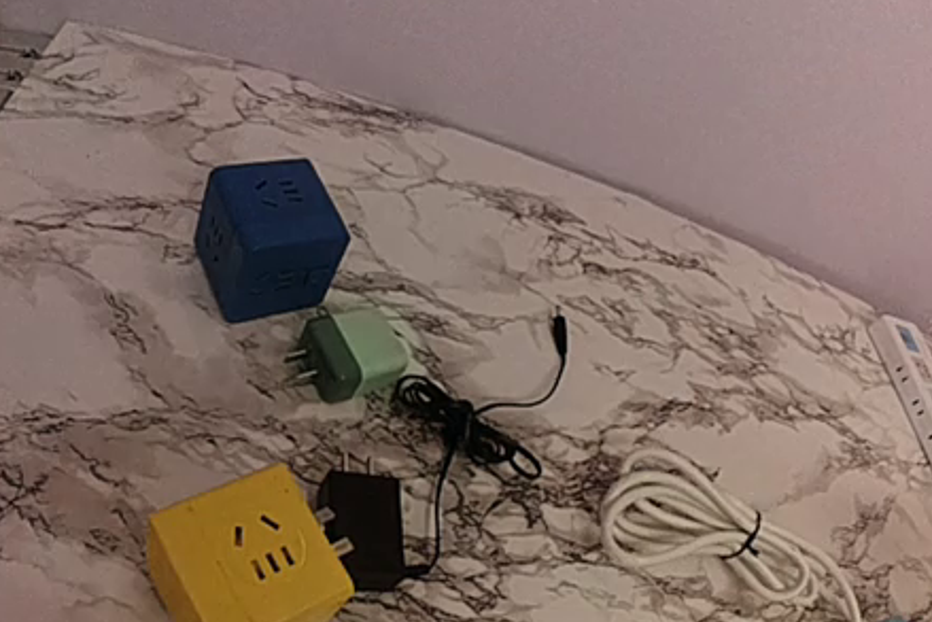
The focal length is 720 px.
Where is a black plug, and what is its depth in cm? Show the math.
Pixel: (359, 506)
Edges: (350, 471), (387, 589)
Span in the image = √((387 - 350)² + (589 - 471)²) = 124 px
True span ≈ 5.5 cm
Distance = focal length × true span / span in the image = 720 × 5.5 / 124 = 31.9 cm
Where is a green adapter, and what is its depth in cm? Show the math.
Pixel: (349, 353)
Edges: (300, 367), (398, 337)
Span in the image = √((398 - 300)² + (367 - 337)²) = 102 px
True span ≈ 5.3 cm
Distance = focal length × true span / span in the image = 720 × 5.3 / 102 = 37.4 cm
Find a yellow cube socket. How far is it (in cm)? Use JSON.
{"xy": [249, 576], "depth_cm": 23.2}
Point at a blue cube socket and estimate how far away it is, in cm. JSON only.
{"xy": [274, 236], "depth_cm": 31.8}
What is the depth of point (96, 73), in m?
0.377
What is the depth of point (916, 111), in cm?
58.9
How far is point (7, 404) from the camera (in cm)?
25.9
